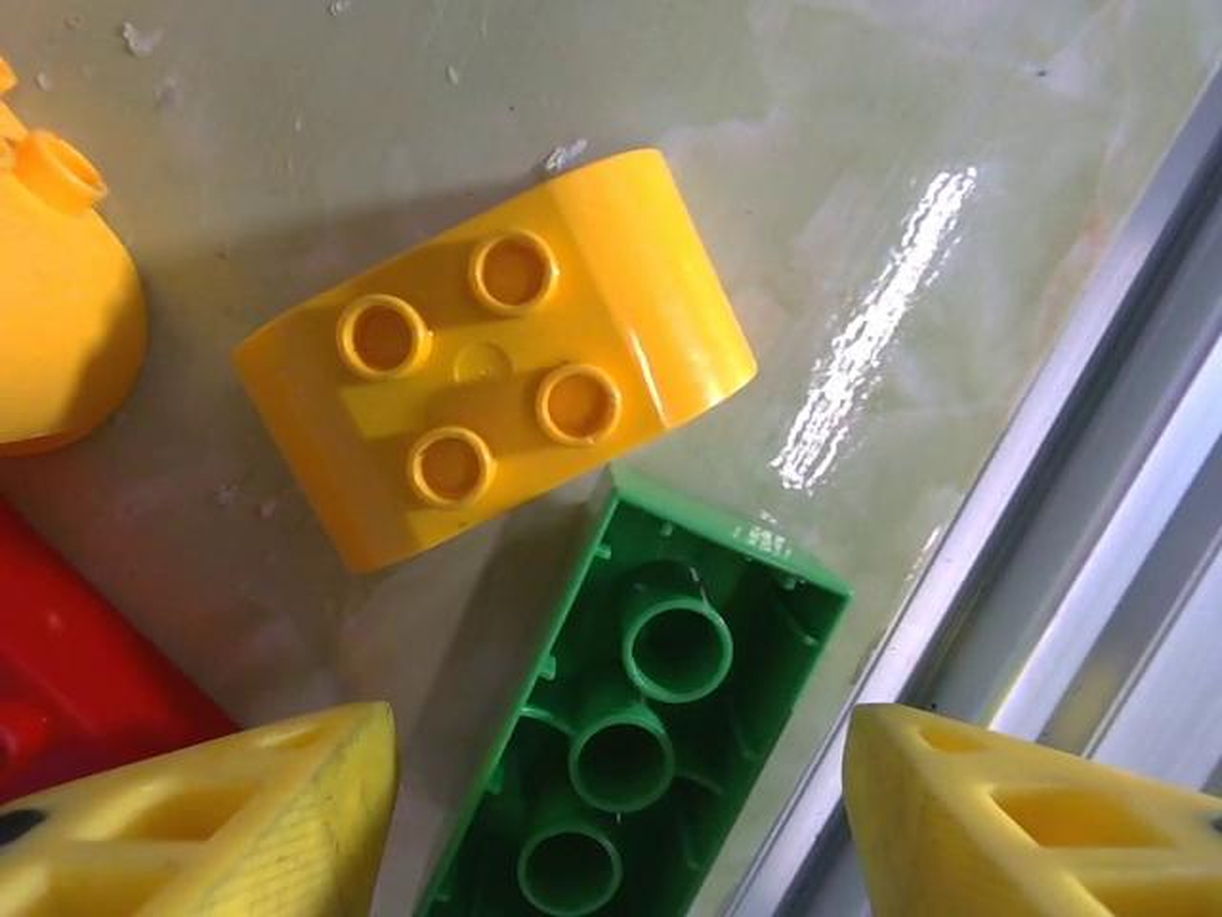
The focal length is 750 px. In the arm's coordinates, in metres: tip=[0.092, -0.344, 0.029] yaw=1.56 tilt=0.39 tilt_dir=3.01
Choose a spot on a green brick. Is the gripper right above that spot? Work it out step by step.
Green brick: at (640, 736)
Spot straight below the gripper: (618, 685)
Offset right in the image: about 0.003 m
Offset up in the image: about -0.010 m
Image right, in the arm's axes = (cos(yaw), sin(yaw)) = (cos(1.56), sin(1.56)) = (0.011, 1.000)
Image up, in the arm's axes = (-sin(yaw), cos(yaw)) = (-1.000, 0.011)
Move = offset right * image right + offset up * image up = 0.003 * (0.011, 1.000) + (-0.010) * (-1.000, 0.011) = (0.010, 0.003) m
Goal = tip + move = (0.092, -0.344) + (0.010, 0.003) = (0.102, -0.341) m
Distance to move = sqrt(0.010^2 + 0.003^2) = 0.010 m
Lined up (within 0.02 m)? 0.010 < 0.02, so yes
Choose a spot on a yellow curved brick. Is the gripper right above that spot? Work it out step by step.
Yellow curved brick: at (497, 354)
Spot straight below the gripper: (618, 685)
Offset right in the image: about -0.014 m
Offset up in the image: about 0.042 m
Image right, in the arm's axes = (cos(yaw), sin(yaw)) = (cos(1.56), sin(1.56)) = (0.011, 1.000)
Image up, in the arm's axes = (-sin(yaw), cos(yaw)) = (-1.000, 0.011)
Move = offset right * image right + offset up * image up = -0.014 * (0.011, 1.000) + 0.042 * (-1.000, 0.011) = (-0.042, -0.014) m
Goal = tip + move = (0.092, -0.344) + (-0.042, -0.014) = (0.050, -0.358) m
Distance to move = sqrt((-0.042)^2 + (-0.014)^2) = 0.044 m
Lined up (within 0.02 m)? 0.044 >= 0.02, so no
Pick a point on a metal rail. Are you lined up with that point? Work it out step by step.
Metal rail: at (1129, 537)
Spot straight below the gripper: (618, 685)
Offset right in the image: about 0.080 m
Offset up in the image: about 0.015 m
Image right, in the arm's axes = (cos(yaw), sin(yaw)) = (cos(1.56), sin(1.56)) = (0.011, 1.000)
Image up, in the arm's axes = (-sin(yaw), cos(yaw)) = (-1.000, 0.011)
Move = offset right * image right + offset up * image up = 0.080 * (0.011, 1.000) + 0.015 * (-1.000, 0.011) = (-0.014, 0.080) m
Goal = tip + move = (0.092, -0.344) + (-0.014, 0.080) = (0.078, -0.264) m
Distance to move = sqrt((-0.014)^2 + 0.080^2) = 0.081 m
Lined up (within 0.02 m)? 0.081 >= 0.02, so no
